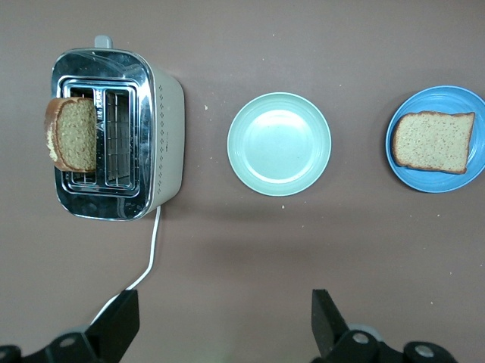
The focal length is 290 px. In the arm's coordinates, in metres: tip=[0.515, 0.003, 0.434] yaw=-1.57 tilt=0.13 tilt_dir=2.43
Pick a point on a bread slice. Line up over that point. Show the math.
Bread slice: at (70, 124)
Going straight down, the gripper lands at: (257, 176)
Offset right in the image ≈ -0.247 m
Offset up in the image ≈ 0.103 m
Image right, in the arm's axes = (cos(yaw), sin(yaw)) = (cos(-1.57), sin(-1.57)) = (0.001, -1.000)
Image up, in the arm's axes = (-sin(yaw), cos(yaw)) = (1.000, 0.001)
Move = offset right × image right + offset up × image up = -0.247 × (0.001, -1.000) + 0.103 × (1.000, 0.001) = (0.103, 0.247) m
Goal = tip + move = (0.515, 0.003) + (0.103, 0.247) = (0.618, 0.250) m
Distance to move = √(0.103² + 0.247²) = 0.268 m
Lined up before moving (within 0.02 m)? 0.268 ≥ 0.02, so no
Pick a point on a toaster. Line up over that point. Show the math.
Toaster: at (137, 97)
Going straight down, the gripper lands at: (257, 176)
Offset right in the image ≈ -0.161 m
Offset up in the image ≈ 0.139 m
Image right, in the arm's axes = (cos(yaw), sin(yaw)) = (cos(-1.57), sin(-1.57)) = (0.001, -1.000)
Image up, in the arm's axes = (-sin(yaw), cos(yaw)) = (1.000, 0.001)
Move = offset right × image right + offset up × image up = -0.161 × (0.001, -1.000) + 0.139 × (1.000, 0.001) = (0.139, 0.161) m
Goal = tip + move = (0.515, 0.003) + (0.139, 0.161) = (0.654, 0.164) m
Distance to move = √(0.139² + 0.161²) = 0.213 m
Lined up before moving (within 0.02 m)? 0.213 ≥ 0.02, so no
